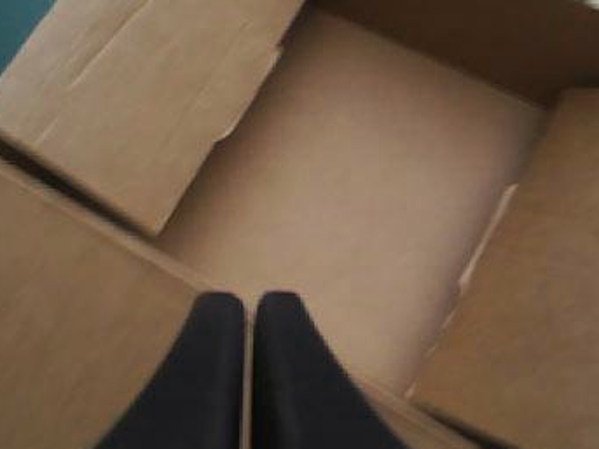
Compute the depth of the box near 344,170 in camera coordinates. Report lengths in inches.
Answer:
17.7 in
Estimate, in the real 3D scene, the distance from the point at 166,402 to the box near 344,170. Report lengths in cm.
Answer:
36.3 cm
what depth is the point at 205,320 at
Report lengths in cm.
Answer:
10.9 cm
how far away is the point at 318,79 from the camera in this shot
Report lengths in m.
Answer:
0.464 m
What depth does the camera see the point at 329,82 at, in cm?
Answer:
46.3 cm
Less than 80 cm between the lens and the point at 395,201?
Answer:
Yes
